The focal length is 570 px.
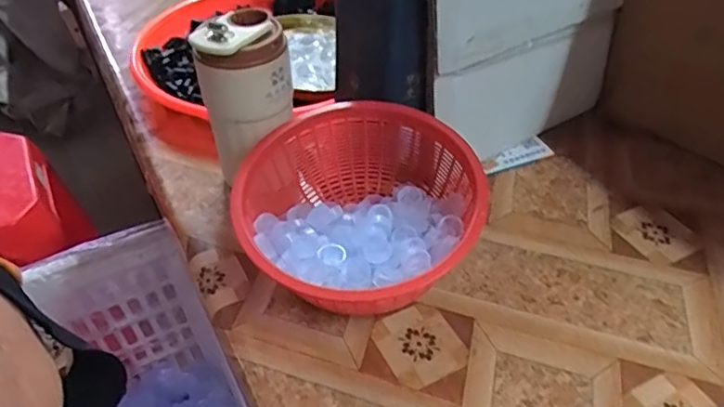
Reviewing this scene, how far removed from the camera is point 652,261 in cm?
47.3

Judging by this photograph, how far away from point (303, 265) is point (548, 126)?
0.331 m

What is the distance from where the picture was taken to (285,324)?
439 millimetres

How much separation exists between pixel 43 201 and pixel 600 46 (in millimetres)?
850

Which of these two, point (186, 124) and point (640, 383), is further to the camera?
point (186, 124)

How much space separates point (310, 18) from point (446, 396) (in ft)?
1.691

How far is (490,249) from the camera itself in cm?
48.7

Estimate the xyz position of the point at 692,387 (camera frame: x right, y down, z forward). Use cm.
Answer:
(22.5, 12.5, 38.9)

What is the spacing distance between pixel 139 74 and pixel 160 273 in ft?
1.306

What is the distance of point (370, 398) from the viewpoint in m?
0.393

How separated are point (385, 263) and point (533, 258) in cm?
14.7

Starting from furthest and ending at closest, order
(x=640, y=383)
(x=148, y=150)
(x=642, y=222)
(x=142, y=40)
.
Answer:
(x=142, y=40) → (x=148, y=150) → (x=642, y=222) → (x=640, y=383)

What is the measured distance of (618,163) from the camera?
559 mm

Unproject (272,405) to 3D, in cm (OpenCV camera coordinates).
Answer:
(-6.1, 13.8, 39.0)

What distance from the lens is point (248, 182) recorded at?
1.437ft

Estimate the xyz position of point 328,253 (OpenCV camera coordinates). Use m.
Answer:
(-0.024, 0.036, 0.410)

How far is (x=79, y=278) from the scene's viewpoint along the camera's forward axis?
884 millimetres

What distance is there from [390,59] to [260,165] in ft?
0.454

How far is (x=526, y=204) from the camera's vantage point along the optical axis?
1.727 feet

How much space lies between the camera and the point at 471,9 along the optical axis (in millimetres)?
446

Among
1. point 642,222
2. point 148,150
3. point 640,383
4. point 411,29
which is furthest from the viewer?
point 148,150

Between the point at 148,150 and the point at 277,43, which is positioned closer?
the point at 277,43

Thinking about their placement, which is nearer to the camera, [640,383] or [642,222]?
[640,383]
